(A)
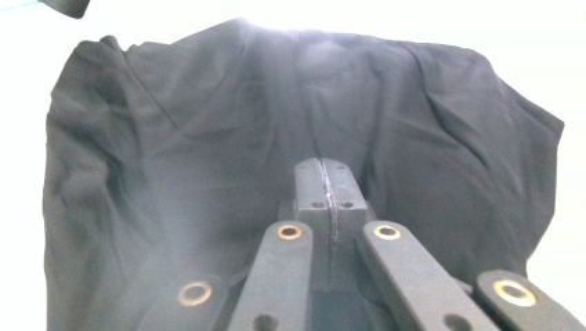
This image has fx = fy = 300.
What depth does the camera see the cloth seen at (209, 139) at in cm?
18.1
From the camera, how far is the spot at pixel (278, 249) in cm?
6.6
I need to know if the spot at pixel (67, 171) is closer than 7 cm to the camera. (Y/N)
N.
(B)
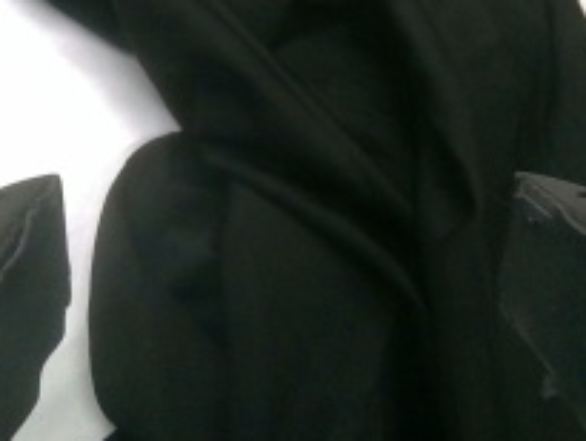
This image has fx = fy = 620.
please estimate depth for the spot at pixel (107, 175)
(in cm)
15.5
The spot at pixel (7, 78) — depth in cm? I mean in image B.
15.7
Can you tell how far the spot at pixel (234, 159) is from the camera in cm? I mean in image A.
17.5
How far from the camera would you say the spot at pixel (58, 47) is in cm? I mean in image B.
16.7
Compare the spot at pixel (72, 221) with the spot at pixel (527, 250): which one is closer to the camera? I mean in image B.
spot at pixel (527, 250)
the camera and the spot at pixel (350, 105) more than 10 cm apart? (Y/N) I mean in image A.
Y.
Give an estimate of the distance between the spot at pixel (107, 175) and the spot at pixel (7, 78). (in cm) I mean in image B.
4.0
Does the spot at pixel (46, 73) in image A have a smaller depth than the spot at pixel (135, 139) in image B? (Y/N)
N.
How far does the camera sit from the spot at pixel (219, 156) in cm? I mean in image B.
15.7
